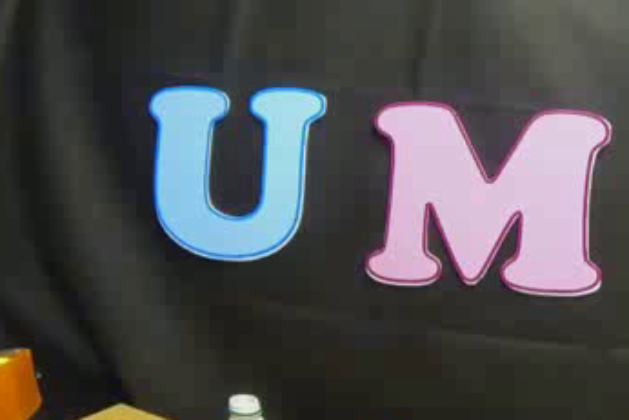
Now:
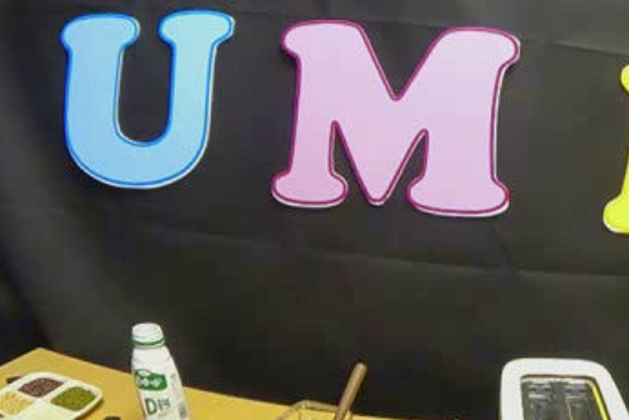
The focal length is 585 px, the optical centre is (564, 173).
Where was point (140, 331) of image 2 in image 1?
[237, 403]
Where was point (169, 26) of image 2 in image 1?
[260, 102]
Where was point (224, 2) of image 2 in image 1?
[315, 79]
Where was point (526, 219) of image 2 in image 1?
[617, 297]
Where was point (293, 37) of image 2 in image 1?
[386, 118]
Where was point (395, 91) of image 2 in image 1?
[488, 174]
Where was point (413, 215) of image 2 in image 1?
[507, 294]
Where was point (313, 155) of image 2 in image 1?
[407, 235]
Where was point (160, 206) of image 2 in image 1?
[252, 278]
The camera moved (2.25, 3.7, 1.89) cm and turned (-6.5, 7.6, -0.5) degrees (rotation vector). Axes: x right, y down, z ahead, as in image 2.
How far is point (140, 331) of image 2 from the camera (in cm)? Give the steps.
Match in image 1: (237, 403)
Lens distortion: too large to triangulate
Estimated depth ≈ 52.0 cm
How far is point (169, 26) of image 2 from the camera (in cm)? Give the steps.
Match in image 1: (260, 102)
Lens distortion: too large to triangulate
Estimated depth ≈ 75.6 cm
